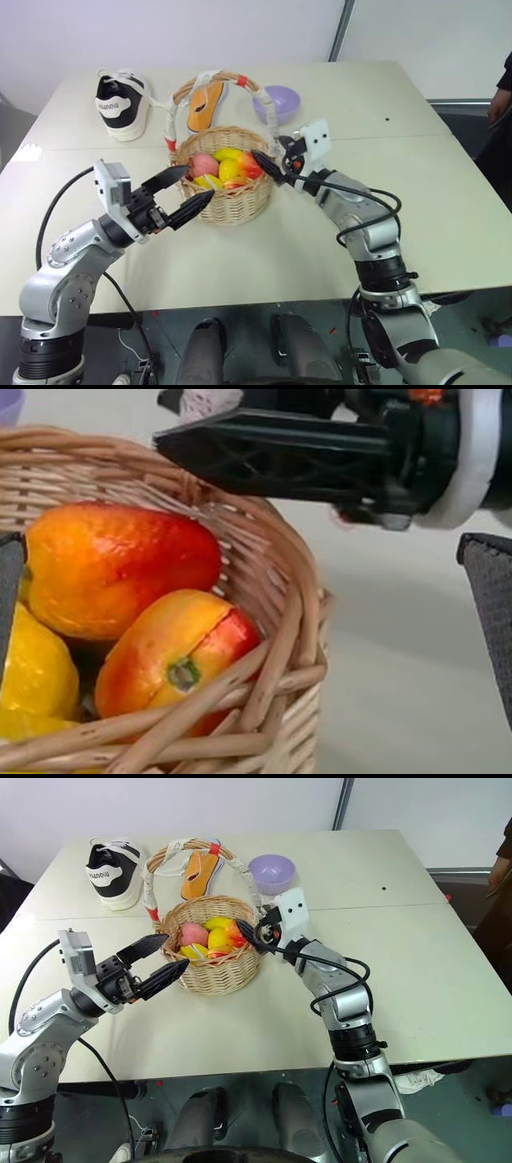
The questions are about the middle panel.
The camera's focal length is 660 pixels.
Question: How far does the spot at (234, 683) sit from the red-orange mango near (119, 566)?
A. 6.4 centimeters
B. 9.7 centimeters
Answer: B.

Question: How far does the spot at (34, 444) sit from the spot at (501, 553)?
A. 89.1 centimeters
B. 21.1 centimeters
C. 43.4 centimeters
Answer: B.

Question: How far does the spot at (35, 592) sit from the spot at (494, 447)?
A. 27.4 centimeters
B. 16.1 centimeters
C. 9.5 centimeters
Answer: B.

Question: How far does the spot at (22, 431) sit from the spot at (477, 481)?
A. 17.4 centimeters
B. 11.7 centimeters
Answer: A.

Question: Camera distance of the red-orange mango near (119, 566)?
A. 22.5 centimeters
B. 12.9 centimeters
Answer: A.

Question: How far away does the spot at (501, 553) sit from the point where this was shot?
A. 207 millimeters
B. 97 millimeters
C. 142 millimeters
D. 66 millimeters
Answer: B.

